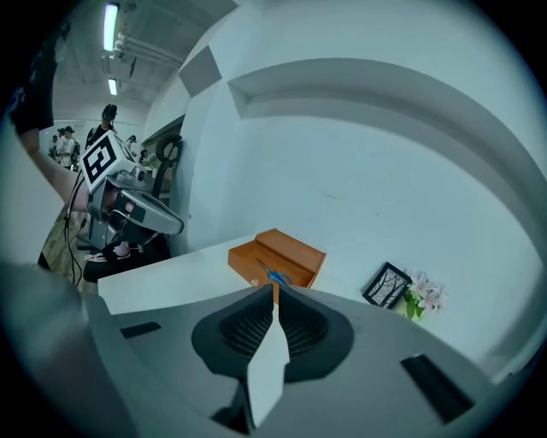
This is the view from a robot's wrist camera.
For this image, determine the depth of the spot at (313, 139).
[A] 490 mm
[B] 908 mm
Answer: [A]
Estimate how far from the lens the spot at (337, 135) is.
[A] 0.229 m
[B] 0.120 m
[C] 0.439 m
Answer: [C]
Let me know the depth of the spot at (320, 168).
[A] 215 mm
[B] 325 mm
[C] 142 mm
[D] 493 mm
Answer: [D]
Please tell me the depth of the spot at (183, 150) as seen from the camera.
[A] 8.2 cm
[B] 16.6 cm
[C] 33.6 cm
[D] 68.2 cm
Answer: [D]
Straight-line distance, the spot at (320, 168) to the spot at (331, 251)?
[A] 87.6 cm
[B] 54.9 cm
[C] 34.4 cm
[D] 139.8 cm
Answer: [C]
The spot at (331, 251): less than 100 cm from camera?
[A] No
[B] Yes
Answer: [B]
